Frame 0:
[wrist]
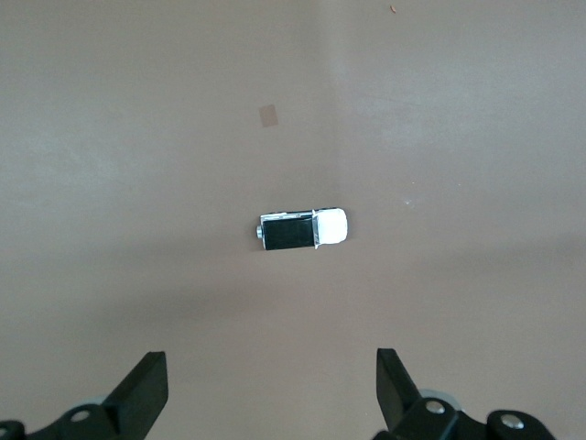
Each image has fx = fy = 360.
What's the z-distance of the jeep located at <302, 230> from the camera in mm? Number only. 500
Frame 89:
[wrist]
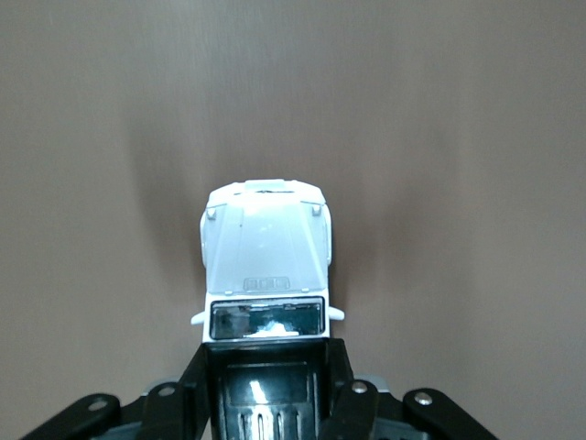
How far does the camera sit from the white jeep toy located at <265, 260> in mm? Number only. 131
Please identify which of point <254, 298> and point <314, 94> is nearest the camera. point <254, 298>
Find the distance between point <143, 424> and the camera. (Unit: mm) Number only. 92
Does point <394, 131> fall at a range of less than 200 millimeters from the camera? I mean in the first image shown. no
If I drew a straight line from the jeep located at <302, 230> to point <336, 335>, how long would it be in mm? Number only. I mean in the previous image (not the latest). 195
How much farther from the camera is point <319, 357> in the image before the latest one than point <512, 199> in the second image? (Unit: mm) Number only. 415
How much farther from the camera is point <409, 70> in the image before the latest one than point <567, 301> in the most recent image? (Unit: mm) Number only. 337
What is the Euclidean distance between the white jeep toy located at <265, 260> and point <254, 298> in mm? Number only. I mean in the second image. 15
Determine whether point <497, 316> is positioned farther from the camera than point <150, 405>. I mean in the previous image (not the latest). yes
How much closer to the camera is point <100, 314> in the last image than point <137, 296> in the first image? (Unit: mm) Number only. 393
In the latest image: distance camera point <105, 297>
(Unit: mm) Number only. 168
